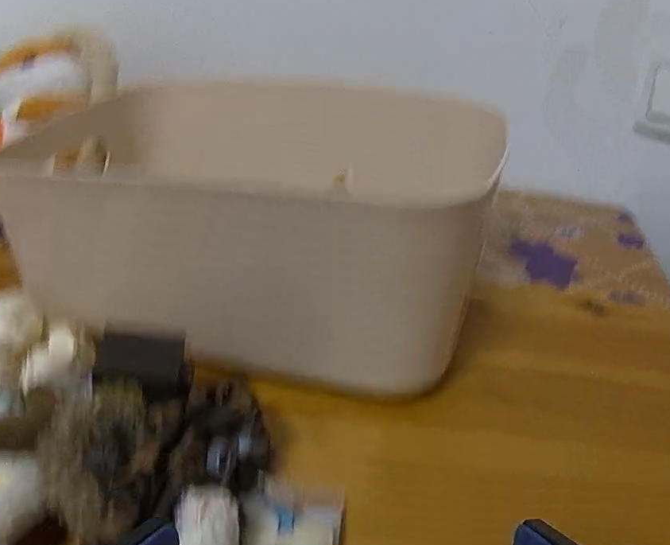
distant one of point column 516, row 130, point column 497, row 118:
Point column 516, row 130
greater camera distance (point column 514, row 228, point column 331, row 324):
Point column 514, row 228
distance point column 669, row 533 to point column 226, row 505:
0.203 m
